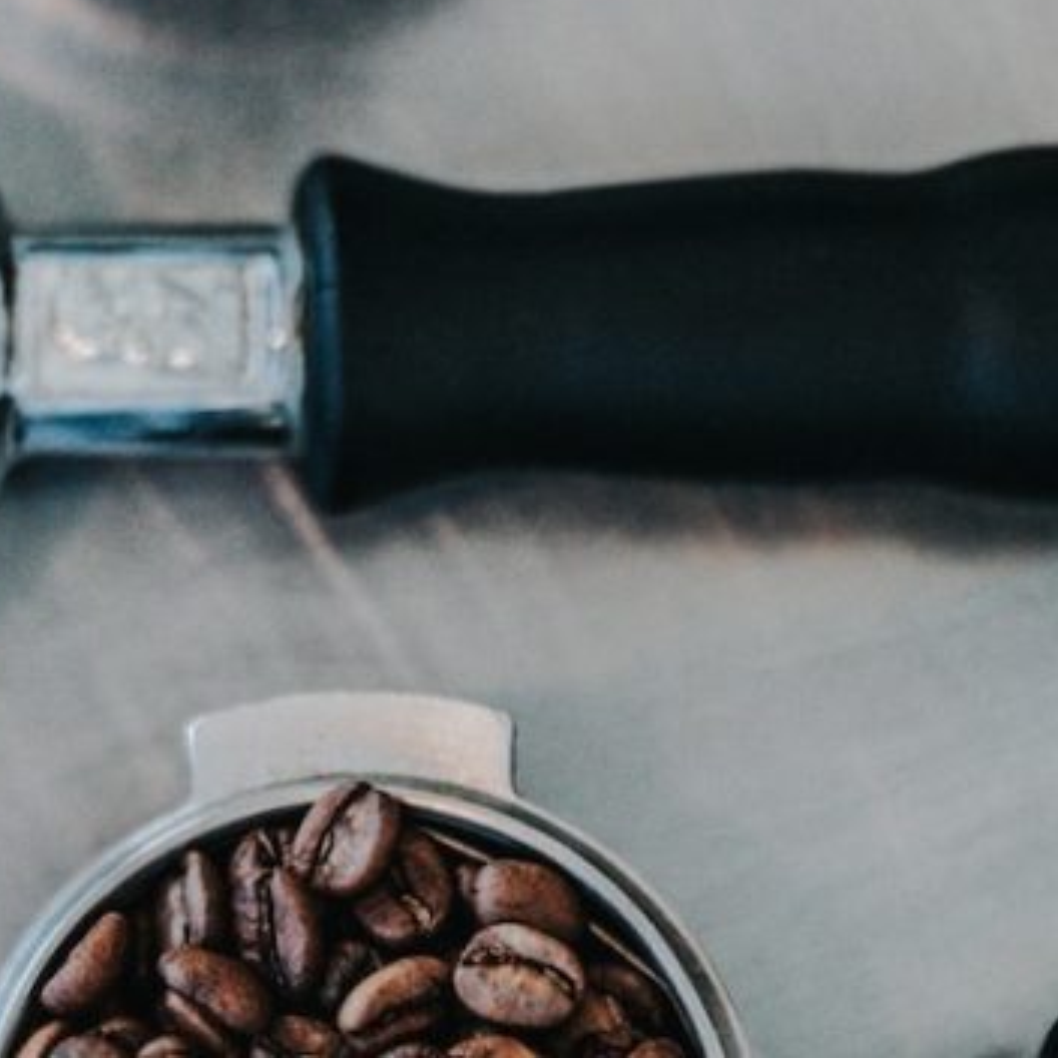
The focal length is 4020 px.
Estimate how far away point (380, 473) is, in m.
0.35
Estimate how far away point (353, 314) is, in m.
0.35
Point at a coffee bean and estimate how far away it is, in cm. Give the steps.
Pixel: (287, 936)
Edge pixels: (278, 870), (296, 996)
Apparent size = sqrt((296 - 278)^2 + (996 - 870)^2) = 127 px
Real size: about 1.1 cm
Depth = focal length * real size / apparent size = 4020 * 1.1 / 127 = 34.8 cm
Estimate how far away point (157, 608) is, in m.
0.37
